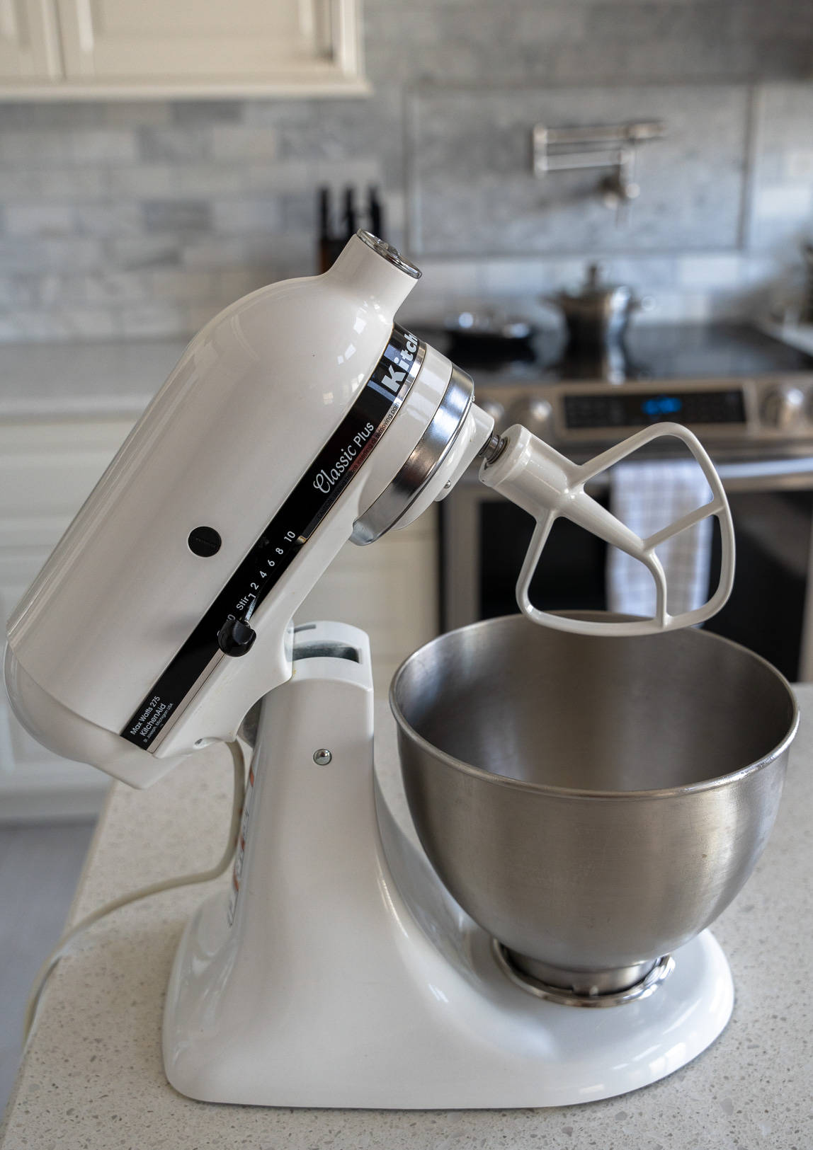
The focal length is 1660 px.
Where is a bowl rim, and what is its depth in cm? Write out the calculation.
Location: (586, 790)
Edge pixels: (393, 714), (787, 745)
Apparent span = sqrt((787 - 393)^2 + (745 - 714)^2) = 395 px
Actual span: about 20.4 cm
Depth = focal length * actual span / apparent span = 1660 * 20.4 / 395 = 85.7 cm
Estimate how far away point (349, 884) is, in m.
0.936
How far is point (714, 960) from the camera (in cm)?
99.0
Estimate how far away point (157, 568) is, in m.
0.876
